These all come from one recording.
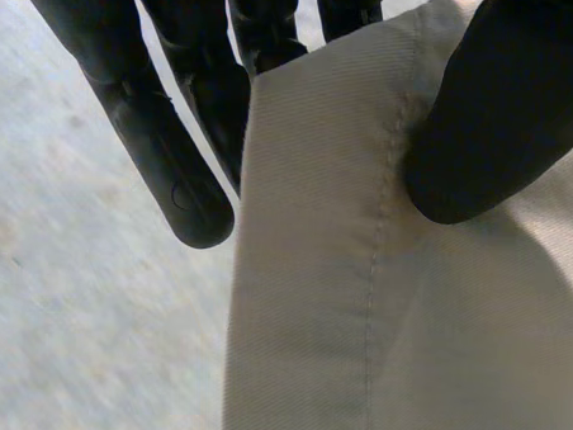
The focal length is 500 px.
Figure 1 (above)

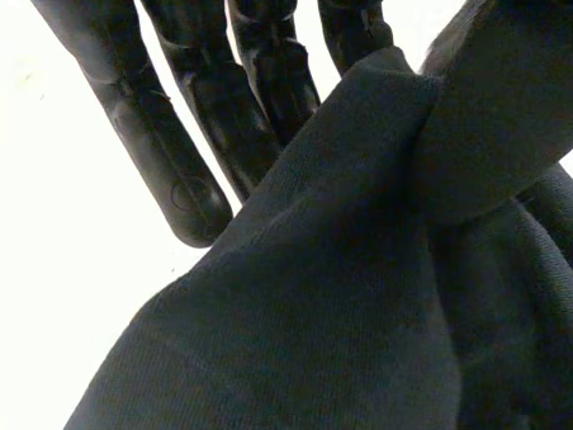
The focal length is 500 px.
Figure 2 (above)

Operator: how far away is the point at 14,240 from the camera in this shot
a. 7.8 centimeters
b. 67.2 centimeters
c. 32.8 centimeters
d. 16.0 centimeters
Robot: b
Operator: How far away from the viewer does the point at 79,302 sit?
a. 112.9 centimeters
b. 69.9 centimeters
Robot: b
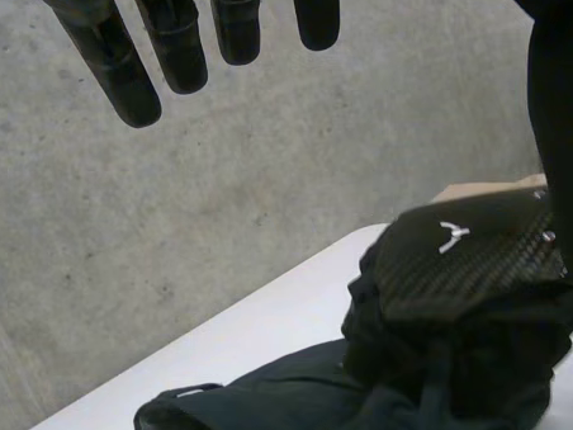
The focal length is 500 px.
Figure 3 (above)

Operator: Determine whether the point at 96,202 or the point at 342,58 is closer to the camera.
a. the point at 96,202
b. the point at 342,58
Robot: a
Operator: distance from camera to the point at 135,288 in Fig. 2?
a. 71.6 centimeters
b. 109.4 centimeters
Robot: a
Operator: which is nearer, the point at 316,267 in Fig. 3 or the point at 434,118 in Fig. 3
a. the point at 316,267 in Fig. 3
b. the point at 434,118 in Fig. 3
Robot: a
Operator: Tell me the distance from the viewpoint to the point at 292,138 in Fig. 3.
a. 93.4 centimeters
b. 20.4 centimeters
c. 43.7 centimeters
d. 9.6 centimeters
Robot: a
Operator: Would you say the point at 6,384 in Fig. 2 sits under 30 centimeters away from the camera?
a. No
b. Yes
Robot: a
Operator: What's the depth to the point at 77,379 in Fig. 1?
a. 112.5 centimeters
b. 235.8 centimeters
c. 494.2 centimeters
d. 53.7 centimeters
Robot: d
